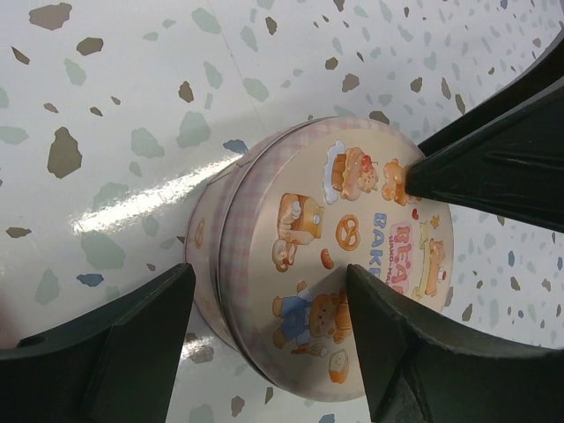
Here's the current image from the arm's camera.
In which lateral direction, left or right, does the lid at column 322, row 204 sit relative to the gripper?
Right, judging by the image.
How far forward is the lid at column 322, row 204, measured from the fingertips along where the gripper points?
Looks like 1.7 centimetres.
